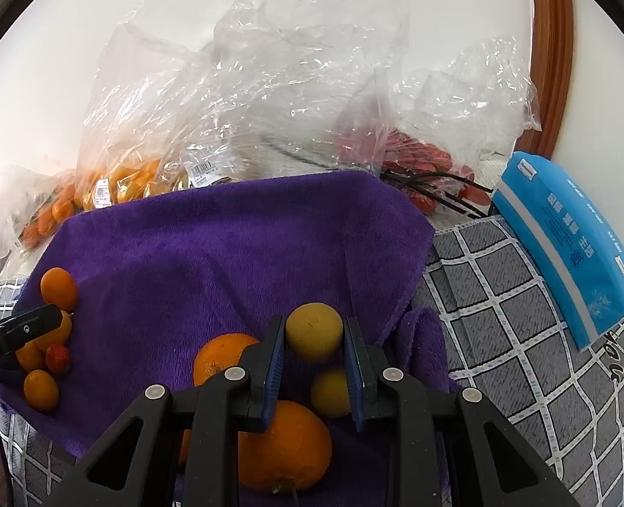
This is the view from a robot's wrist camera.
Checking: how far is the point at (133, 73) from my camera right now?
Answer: Roughly 7.4 in.
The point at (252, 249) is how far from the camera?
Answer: 7.5 in.
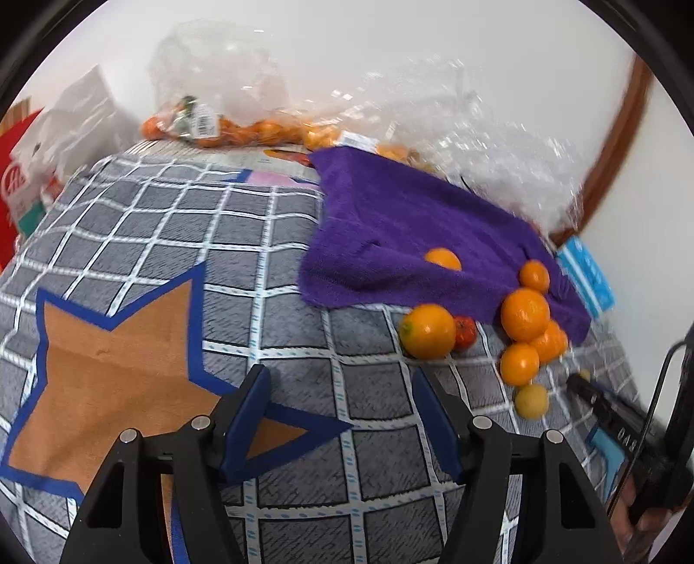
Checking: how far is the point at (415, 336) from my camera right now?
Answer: Roughly 5.7 in.
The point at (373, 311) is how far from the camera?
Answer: 6.6 in.
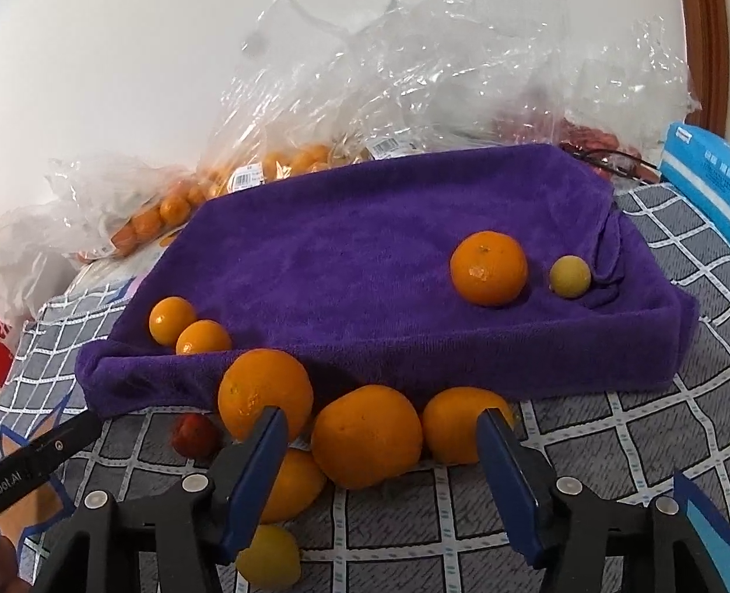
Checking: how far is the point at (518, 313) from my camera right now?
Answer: Roughly 6.9 in.
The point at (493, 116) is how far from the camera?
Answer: 11.0 in.
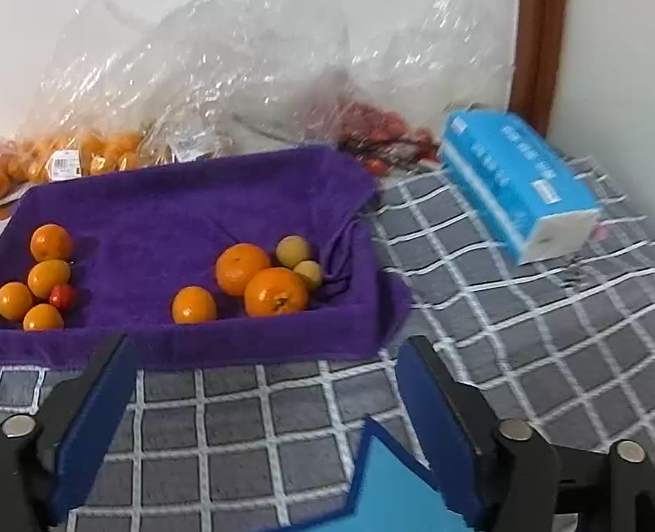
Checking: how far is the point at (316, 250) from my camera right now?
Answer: Roughly 14.1 in.
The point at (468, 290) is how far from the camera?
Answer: 12.6 in.
